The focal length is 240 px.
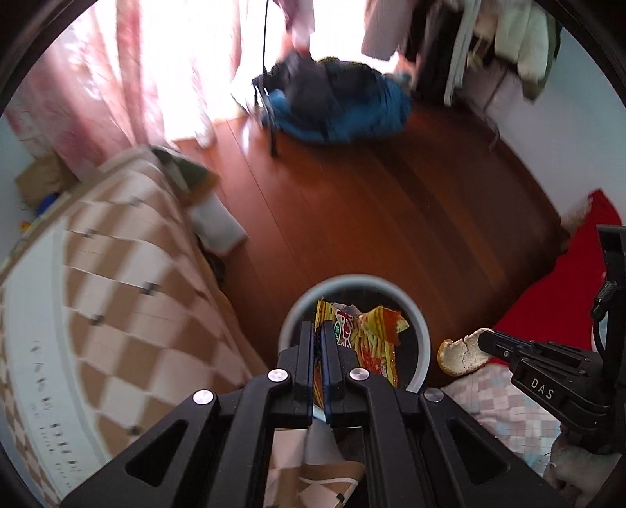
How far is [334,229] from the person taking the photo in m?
0.755

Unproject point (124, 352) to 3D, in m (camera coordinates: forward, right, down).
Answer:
(0.168, -0.186, 0.086)

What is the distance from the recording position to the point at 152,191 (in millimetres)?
248

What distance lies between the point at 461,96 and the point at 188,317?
197.2cm

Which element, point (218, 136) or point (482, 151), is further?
point (482, 151)

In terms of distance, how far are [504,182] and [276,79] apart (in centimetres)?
130.1

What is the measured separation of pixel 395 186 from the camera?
0.855 metres

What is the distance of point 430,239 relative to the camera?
78.1 cm

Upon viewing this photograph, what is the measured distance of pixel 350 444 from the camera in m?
0.458

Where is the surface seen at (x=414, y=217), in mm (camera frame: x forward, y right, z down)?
(809, 360, -171)

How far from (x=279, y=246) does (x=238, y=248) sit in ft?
0.405

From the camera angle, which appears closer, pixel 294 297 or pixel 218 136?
pixel 294 297

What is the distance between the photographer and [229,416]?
0.060 m

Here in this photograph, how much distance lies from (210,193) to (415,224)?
0.670m

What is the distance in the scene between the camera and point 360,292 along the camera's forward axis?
1.404 feet

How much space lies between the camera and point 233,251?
69.5 centimetres

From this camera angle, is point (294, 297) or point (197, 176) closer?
point (197, 176)

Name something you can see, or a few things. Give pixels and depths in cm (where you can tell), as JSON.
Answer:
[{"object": "grey round trash bin", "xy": [425, 336], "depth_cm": 37.5}, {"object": "bread", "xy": [462, 354]}, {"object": "orange-yellow snack packet", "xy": [376, 332]}, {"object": "brown-checked cover", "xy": [117, 274], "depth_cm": 19.5}]
